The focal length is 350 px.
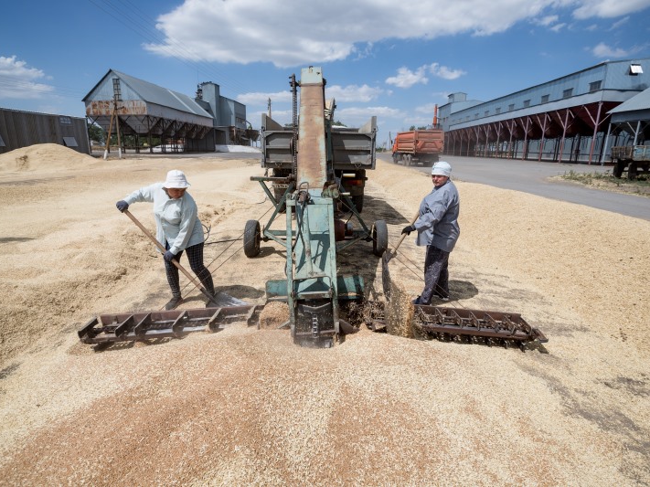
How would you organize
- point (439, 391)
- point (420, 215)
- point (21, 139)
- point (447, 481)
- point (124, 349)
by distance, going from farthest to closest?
point (21, 139), point (420, 215), point (124, 349), point (439, 391), point (447, 481)

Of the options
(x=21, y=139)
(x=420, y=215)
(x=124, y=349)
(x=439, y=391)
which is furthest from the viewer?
(x=21, y=139)

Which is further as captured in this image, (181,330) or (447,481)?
(181,330)

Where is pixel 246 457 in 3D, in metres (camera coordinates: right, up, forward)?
(-0.47, -1.28, 2.11)

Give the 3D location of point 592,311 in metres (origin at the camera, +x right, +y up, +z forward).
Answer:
(3.53, -0.89, 4.58)

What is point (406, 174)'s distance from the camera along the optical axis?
18469 mm

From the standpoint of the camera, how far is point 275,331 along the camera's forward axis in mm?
3549

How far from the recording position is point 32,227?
7.56 metres

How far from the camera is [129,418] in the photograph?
240 centimetres

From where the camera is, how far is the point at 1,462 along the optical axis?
2.17 metres

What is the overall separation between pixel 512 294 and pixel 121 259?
6.37m

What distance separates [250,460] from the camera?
2.10 meters

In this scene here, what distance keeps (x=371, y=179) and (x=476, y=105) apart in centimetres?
3335

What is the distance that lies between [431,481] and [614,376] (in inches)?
96.6

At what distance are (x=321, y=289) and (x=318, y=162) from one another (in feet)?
6.44

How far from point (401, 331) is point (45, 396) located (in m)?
3.14

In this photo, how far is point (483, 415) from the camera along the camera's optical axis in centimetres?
252

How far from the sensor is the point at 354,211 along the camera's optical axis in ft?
18.6

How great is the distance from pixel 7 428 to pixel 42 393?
35 cm

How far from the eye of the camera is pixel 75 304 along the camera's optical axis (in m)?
4.67

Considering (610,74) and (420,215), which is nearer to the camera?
(420,215)

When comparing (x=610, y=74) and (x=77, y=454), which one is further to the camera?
(x=610, y=74)

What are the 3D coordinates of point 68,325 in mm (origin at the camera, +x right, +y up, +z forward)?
(-3040, -973, 4214)
